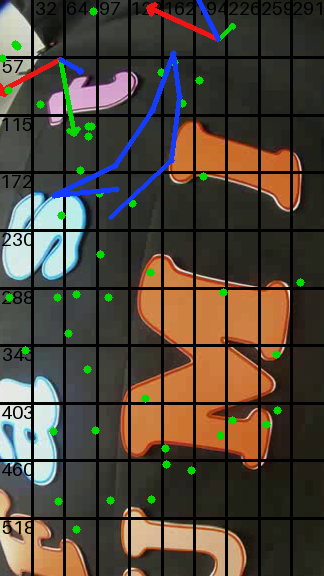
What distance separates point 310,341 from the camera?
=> Depth: 0.518 m.
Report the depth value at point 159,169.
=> 0.593 m from the camera.
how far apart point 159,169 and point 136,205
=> I get 0.090 m.
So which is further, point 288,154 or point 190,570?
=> Point 288,154 is the more distant one.
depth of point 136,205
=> It's about 0.583 m away.
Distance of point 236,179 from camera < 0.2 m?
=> No
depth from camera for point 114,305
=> Maybe 0.552 m.
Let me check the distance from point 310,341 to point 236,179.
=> Approximately 0.353 m.
